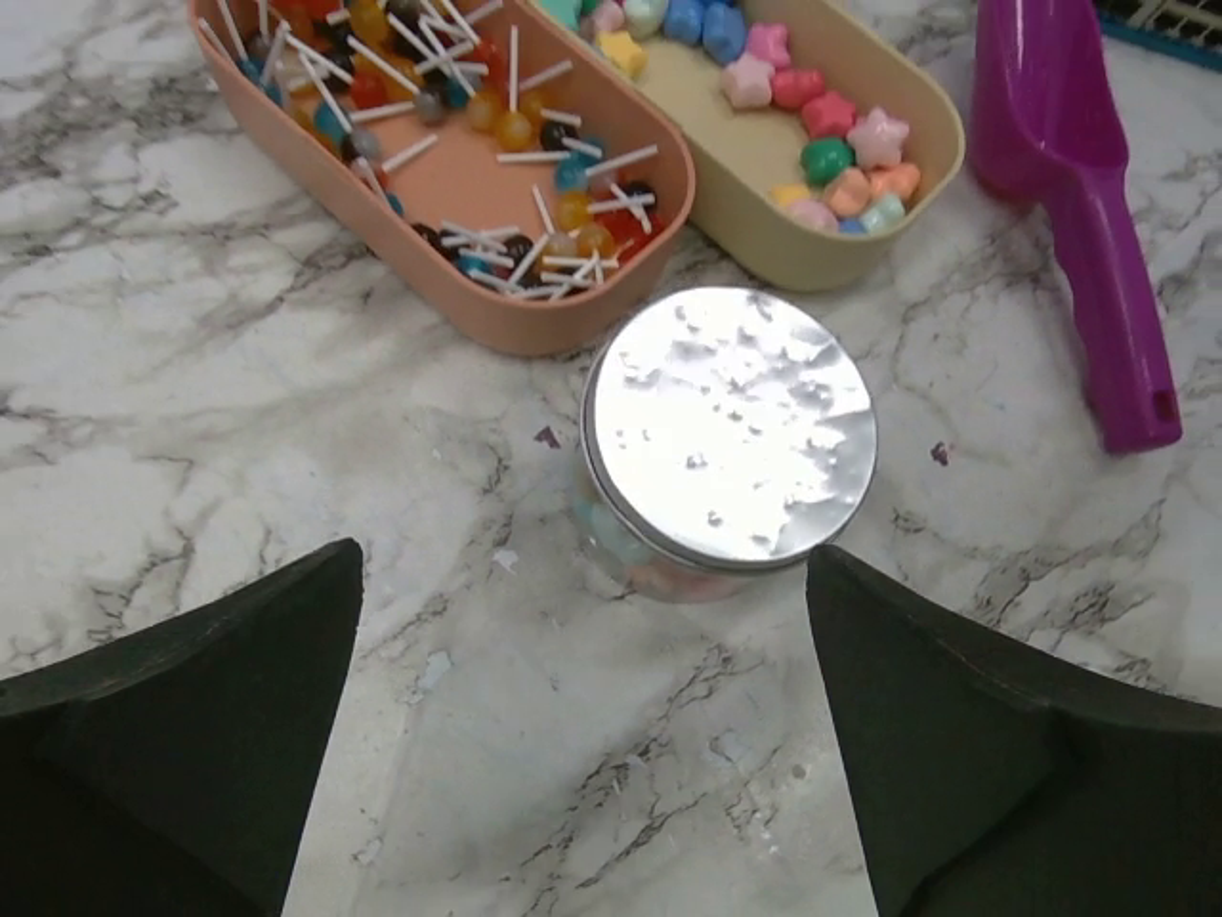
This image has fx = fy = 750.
**Is the silver lid at (728,415) more than 10 centimeters in width? Answer yes or no.**
no

**From the camera, how far is the silver lid at (728,415)? In centimetres, please. A rough figure will do. Just the number.**
21

**distance from camera to the magenta scoop at (1045,134)? In centimetres, please. A rough figure will do. Just the number.**
33

